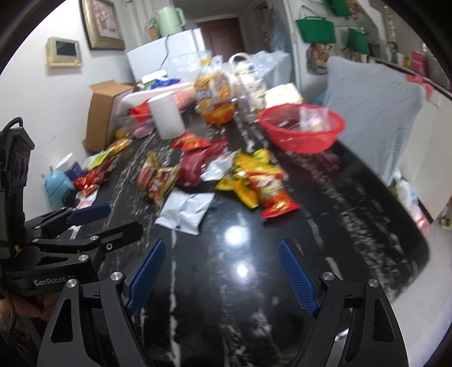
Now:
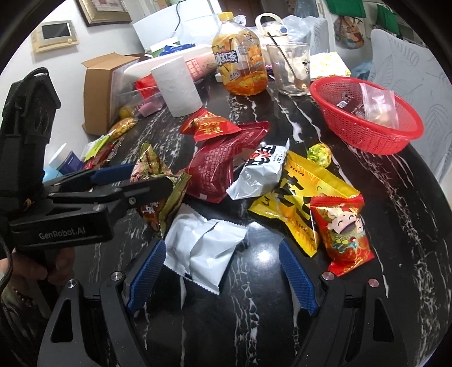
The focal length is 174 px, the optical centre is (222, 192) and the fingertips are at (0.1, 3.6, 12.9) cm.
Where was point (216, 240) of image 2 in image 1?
[196, 201]
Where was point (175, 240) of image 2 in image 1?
[169, 205]
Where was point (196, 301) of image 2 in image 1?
[183, 244]
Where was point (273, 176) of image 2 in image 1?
[227, 164]
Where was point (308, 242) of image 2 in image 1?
[250, 199]
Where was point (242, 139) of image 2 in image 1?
[211, 148]
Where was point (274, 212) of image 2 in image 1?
[230, 186]
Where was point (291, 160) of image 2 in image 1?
[239, 157]
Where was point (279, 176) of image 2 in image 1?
[230, 163]
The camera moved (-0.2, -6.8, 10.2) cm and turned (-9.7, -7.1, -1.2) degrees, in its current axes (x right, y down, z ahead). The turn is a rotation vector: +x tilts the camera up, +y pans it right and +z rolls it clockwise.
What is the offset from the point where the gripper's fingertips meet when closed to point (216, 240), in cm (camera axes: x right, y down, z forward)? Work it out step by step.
Match in image 1: (196, 201)
Lens distortion: small
Corrected for the turn = (196, 201) rotated by (9.7, 7.1, 1.2) degrees = (218, 171)
Shift in y = 171 − 240 = -69 px
Pixels from centre = 171 − 192 = -21 px
Depth = (focal length × move down − pixels from centre × move ahead) ÷ shift = (174 × (-6.8) − (-21) × 10.2) ÷ (-69) = (-1183.2 − (-214.2)) ÷ (-69) = -969 ÷ (-69) = 14.0 cm
Right of the camera = (x − centre x) × depth ÷ focal length = (216 − 222) × 14.0 ÷ 174 = -0.5 cm
Down from the camera = (y − centre y) × depth ÷ focal length = (240 − 192) × 14.0 ÷ 174 = 3.9 cm
From the fingertips = (right, down, depth) − fingertips = (-0.5, 3.9, 14.0) − (0.1, 3.6, 12.9) = (-0.6, 0.3, 1.1) cm
Between the fingers? maybe
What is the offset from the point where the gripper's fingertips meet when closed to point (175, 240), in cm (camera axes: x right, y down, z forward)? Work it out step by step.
Match in image 1: (169, 205)
Lens distortion: small
Corrected for the turn = (169, 205) rotated by (9.7, 7.1, 1.2) degrees = (192, 175)
Shift in y = 175 − 240 = -65 px
Pixels from centre = 175 − 192 = -17 px
Depth = (focal length × move down − pixels from centre × move ahead) ÷ shift = (174 × (-6.8) − (-17) × 10.2) ÷ (-65) = (-1183.2 − (-173.4)) ÷ (-65) = -1009.8 ÷ (-65) = 15.5 cm
Right of the camera ≈ -4.4 cm
Down from the camera ≈ 4.5 cm
From the fingertips = (right, down, depth) − fingertips = (-4.4, 4.5, 15.5) − (0.1, 3.6, 12.9) = (-4.5, 0.9, 2.6) cm
Between the fingers? no
